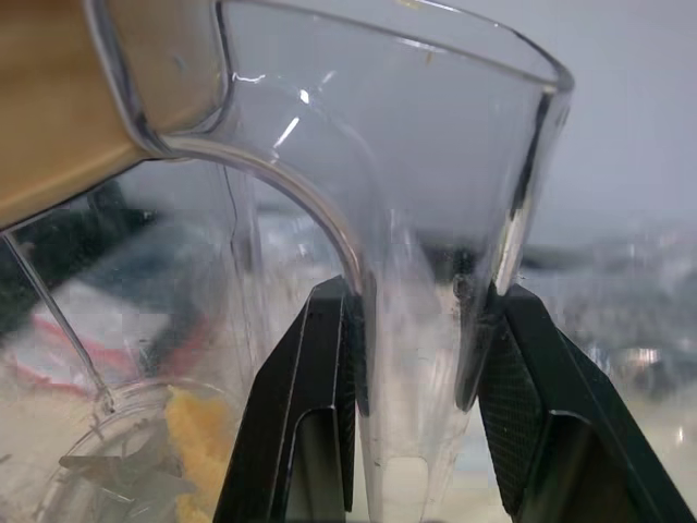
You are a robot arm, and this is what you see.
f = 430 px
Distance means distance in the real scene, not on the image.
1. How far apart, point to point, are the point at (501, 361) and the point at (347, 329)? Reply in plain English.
Roughly 1.1 in in a straight line.
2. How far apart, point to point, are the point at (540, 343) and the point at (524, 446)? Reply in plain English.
Roughly 0.6 in in a straight line.
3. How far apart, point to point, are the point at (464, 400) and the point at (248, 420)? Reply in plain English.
Roughly 2.0 in in a straight line.
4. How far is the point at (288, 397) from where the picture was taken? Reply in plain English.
2.5 in, roughly.
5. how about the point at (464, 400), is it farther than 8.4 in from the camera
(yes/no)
no
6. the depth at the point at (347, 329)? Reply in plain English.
The camera is 3.0 in from the point at (347, 329).
